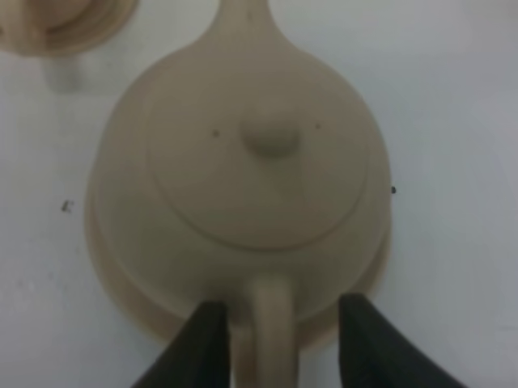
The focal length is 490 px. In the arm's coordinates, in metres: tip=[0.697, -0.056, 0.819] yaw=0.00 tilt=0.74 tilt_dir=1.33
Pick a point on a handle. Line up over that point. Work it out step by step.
Handle: pixel (272, 298)
Where the gripper would land: (271, 317)
Offset right in the picture ~ -0.003 m
Offset up in the picture ~ 0.004 m
Picture right, in the arm's axes = (cos(yaw), sin(yaw)) = (cos(0.00), sin(0.00)) = (1.000, 0.000)
Picture up, in the arm's axes = (-sin(yaw), cos(yaw)) = (0.000, 1.000)
Move = offset right * picture right + offset up * picture up = -0.003 * (1.000, 0.000) + 0.004 * (0.000, 1.000) = (-0.003, 0.004) m
New position = tip + move = (0.697, -0.056) + (-0.003, 0.004) = (0.694, -0.052) m
Length of the move = sqrt((-0.003)**2 + 0.004**2) = 0.005 m
Lined up already (within 0.02 m)? 0.005 < 0.02, so yes
